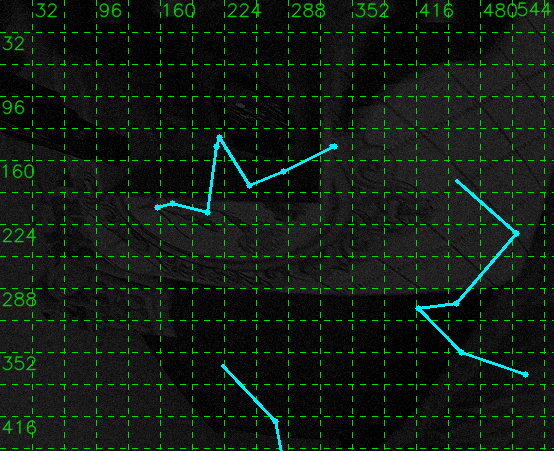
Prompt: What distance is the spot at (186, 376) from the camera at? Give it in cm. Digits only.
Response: 139.0

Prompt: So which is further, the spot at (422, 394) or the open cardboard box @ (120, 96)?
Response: spot at (422, 394)

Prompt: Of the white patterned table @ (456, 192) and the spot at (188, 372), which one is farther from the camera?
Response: spot at (188, 372)

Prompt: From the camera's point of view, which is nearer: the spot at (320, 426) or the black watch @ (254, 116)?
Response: black watch @ (254, 116)

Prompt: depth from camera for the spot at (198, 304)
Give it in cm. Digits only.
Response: 102.2

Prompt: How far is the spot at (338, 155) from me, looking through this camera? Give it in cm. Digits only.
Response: 21.5

